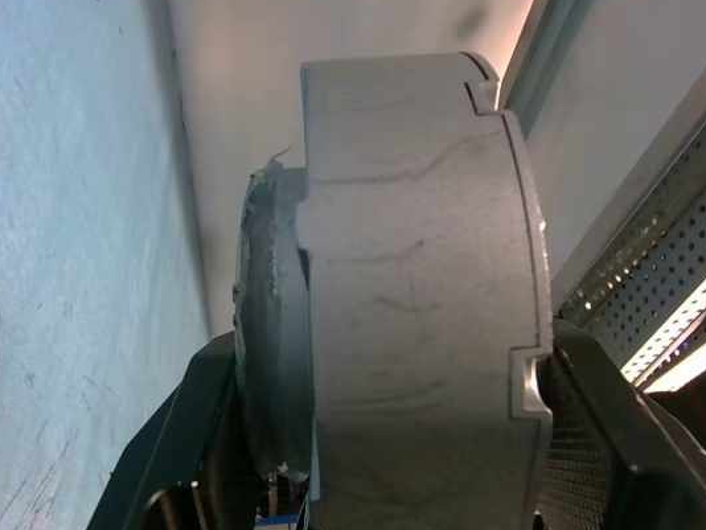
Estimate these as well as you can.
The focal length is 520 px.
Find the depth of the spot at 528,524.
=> Roughly 2.9 inches.
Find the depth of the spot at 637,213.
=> Roughly 32.1 inches.
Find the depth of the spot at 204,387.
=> Roughly 2.9 inches.
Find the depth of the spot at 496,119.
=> Roughly 3.1 inches.
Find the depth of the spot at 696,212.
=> Roughly 28.9 inches.
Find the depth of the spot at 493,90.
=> Roughly 3.2 inches.
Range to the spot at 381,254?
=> Somewhere near 2.6 inches.
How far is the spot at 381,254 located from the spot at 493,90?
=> Looks like 1.4 inches.
